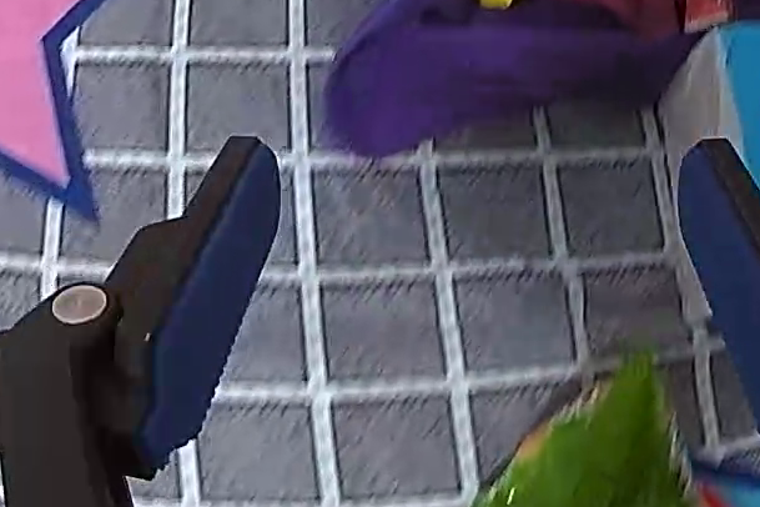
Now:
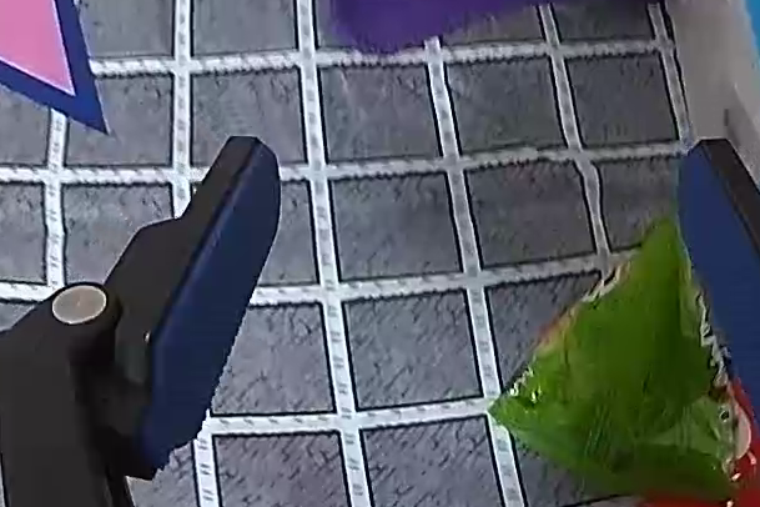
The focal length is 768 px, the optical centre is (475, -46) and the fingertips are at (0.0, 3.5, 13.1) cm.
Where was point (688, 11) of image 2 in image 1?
[681, 121]
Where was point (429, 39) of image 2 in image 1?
[423, 143]
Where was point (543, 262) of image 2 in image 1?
[525, 370]
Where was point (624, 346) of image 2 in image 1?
[598, 455]
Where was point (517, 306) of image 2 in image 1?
[497, 412]
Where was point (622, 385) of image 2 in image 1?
[594, 492]
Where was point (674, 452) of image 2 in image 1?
out of view
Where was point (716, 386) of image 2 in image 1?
[685, 499]
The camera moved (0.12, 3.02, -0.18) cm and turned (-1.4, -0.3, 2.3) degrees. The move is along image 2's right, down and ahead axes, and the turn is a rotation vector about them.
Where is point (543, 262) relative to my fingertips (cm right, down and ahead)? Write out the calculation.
Match in image 1: (525, 370)
Lens distortion: too large to triangulate
Depth ≈ 22.2 cm
Right of the camera ≈ 2.1 cm
Down from the camera ≈ 9.4 cm
From the fingertips = (right, down, depth) - fingertips = (2.1, 9.4, 22.2) - (0.0, 3.5, 13.1) = (2.1, 5.9, 9.1) cm
Between the fingers? no
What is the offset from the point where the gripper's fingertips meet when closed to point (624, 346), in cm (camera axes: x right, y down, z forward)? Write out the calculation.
Match in image 1: (598, 455)
Lens distortion: too large to triangulate
Depth ≈ 16.9 cm
Right of the camera ≈ 3.7 cm
Down from the camera ≈ 9.6 cm
From the fingertips = (right, down, depth) - fingertips = (3.7, 9.6, 16.9) - (0.0, 3.5, 13.1) = (3.7, 6.1, 3.8) cm
Between the fingers? no
